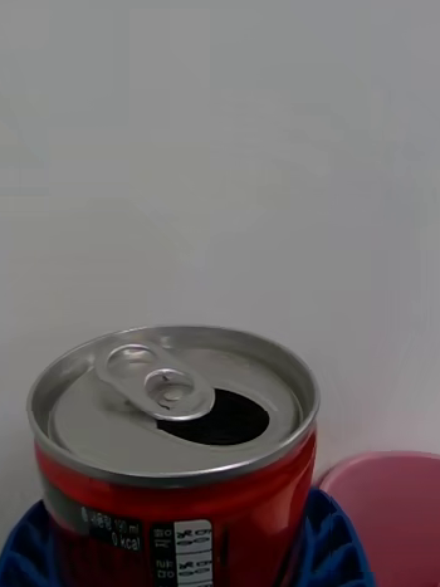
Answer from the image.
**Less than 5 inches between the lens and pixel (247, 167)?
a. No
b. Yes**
a.

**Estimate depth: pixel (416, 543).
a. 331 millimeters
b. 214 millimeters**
a.

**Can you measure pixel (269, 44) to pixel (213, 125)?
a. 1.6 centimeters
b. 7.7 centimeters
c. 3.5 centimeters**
c.

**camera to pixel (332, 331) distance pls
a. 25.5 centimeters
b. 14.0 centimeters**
a.

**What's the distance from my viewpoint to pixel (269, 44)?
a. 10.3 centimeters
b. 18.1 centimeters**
b.

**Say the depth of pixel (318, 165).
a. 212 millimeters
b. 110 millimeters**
a.

